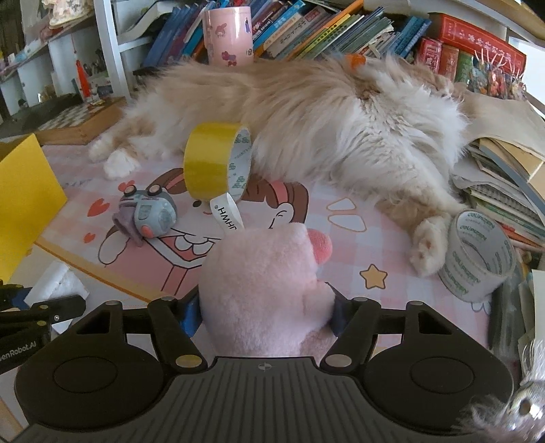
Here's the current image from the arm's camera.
the pink cup at (228, 35) or the long-haired cat at (323, 125) nearer to camera
Answer: The long-haired cat
the spot at pixel (183, 118) or the pink plush toy at (262, 290) nearer to camera
Answer: The pink plush toy at (262, 290)
the spot at pixel (381, 178) or the spot at pixel (449, 300) nearer to camera
Answer: The spot at pixel (449, 300)
the spot at pixel (199, 203) or the spot at pixel (393, 139) nearer to camera
Answer: The spot at pixel (393, 139)
Roughly how far is the spot at pixel (199, 203) from the long-haired cat at (323, 125) in the actual scene, in mm?
Answer: Roughly 152 millimeters
What distance separates the spot at pixel (475, 202) from the camera, in mm?
Answer: Roughly 209 millimeters
So how far away from us is the spot at pixel (361, 179) in this picture, in mm?
Answer: Roughly 251 millimeters
